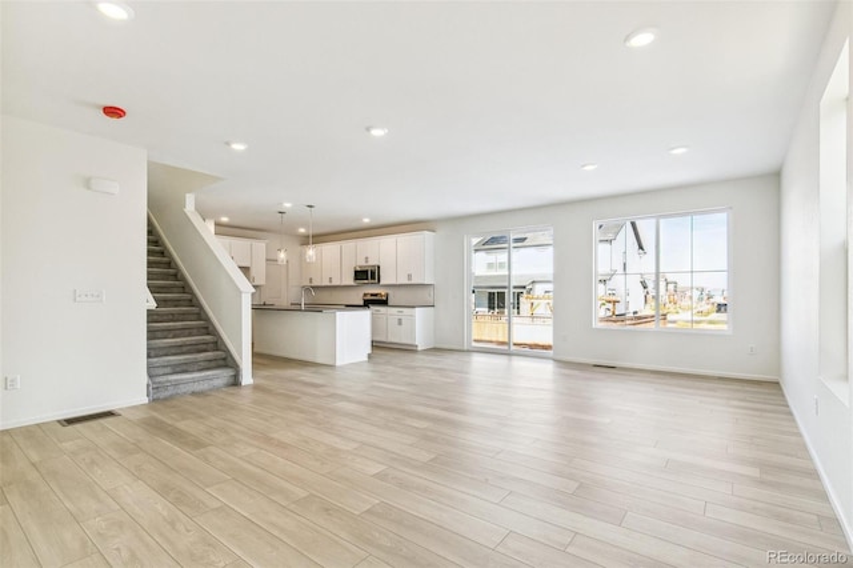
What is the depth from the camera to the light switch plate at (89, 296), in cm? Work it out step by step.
Opposite edges: (73, 296), (105, 296)
Actual span across the line of sight: about 30.0 cm
Span in the image = 105 - 73 = 32 px
Focal length: about 410 px
Distance from the camera = focal length * actual span / span in the image = 410 * 30.0 / 32 = 384.4 cm
